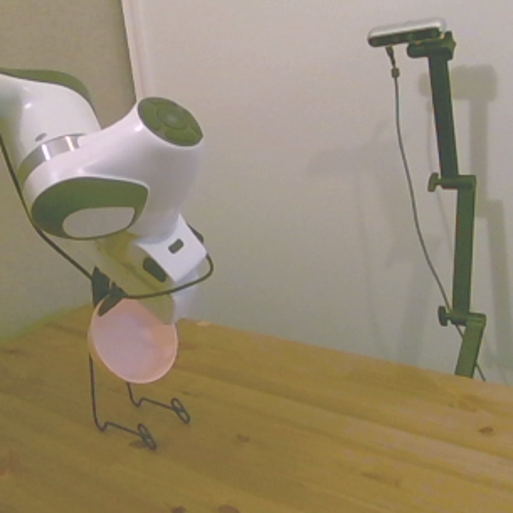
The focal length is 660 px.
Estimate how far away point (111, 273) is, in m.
0.789
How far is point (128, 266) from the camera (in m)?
0.765
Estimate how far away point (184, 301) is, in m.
0.748
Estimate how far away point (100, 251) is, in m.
0.782
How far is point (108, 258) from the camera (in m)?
0.778
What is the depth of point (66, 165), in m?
0.592
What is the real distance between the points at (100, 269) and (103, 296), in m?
0.045
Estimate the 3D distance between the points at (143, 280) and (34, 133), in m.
0.224
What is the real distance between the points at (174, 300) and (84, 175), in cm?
20.2
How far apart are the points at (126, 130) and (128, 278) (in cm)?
22.4
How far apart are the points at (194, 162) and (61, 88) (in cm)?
15.2
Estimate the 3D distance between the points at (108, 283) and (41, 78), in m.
0.279
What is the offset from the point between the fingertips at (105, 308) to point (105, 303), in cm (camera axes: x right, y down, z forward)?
0.4, -1.0, -3.0
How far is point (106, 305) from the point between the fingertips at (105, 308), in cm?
3.2
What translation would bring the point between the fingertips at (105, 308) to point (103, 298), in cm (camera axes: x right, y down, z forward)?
0.2, -1.7, -3.1
